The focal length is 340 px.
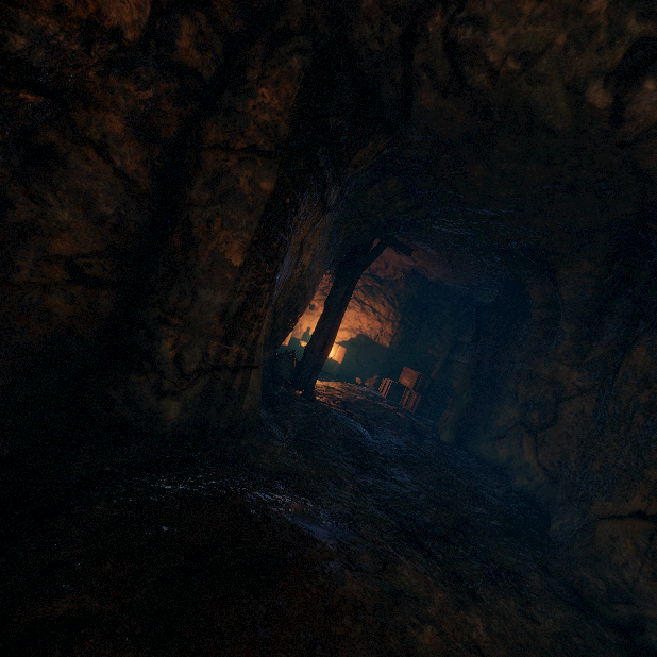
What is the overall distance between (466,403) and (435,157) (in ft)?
20.5

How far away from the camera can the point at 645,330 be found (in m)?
4.87

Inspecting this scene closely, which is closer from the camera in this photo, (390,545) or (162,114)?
(390,545)

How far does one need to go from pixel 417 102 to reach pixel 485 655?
5107mm

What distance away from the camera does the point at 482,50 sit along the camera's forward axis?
10.8 feet

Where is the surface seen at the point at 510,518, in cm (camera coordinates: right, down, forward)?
(282, 293, 528)

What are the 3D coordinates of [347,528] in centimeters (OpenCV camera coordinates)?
(16, 173, 294)

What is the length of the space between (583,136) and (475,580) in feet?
15.0

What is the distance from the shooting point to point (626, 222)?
4700mm

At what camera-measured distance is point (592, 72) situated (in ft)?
10.3

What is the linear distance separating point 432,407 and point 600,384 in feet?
20.1

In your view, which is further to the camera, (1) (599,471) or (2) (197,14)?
(1) (599,471)

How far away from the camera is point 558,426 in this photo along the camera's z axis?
20.4ft

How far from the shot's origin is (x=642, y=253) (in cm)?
508

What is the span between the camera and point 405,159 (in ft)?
17.5

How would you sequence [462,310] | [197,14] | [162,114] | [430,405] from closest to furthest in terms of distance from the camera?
1. [197,14]
2. [162,114]
3. [430,405]
4. [462,310]

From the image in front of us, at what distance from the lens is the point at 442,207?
6.21 m

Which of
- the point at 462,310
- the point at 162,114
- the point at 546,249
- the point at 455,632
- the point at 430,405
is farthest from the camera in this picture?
the point at 462,310

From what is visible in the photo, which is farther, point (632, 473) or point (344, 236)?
point (344, 236)

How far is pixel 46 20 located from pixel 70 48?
24 centimetres

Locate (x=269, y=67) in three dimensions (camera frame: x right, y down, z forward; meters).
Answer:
(-0.58, -2.54, 3.31)

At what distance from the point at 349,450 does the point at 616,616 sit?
133 inches

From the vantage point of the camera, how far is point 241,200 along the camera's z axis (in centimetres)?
342
